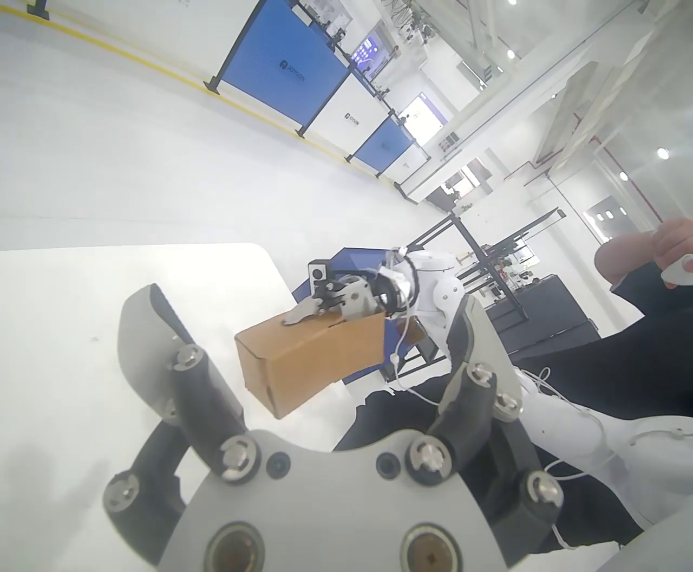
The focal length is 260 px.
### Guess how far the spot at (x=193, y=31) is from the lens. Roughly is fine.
218 cm

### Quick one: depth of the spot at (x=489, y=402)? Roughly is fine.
7 cm

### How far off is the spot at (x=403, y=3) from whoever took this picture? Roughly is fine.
437 cm

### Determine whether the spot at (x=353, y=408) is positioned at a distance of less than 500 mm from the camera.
nope

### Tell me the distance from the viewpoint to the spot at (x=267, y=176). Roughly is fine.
256 cm

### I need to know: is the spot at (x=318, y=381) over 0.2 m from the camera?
yep

